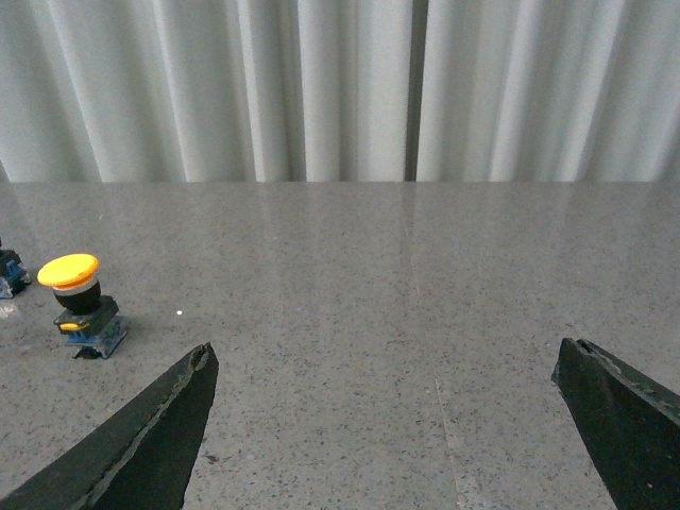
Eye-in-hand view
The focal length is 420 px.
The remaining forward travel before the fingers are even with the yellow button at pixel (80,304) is 0.18 meters.
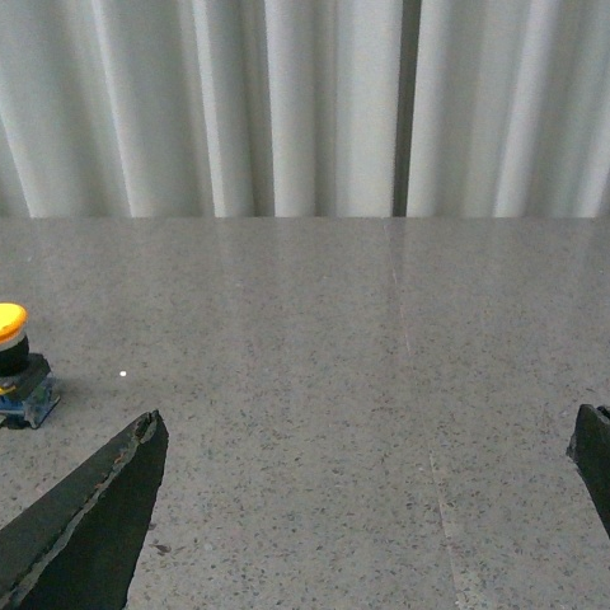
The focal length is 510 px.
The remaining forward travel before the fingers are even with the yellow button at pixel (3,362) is 0.18 meters.
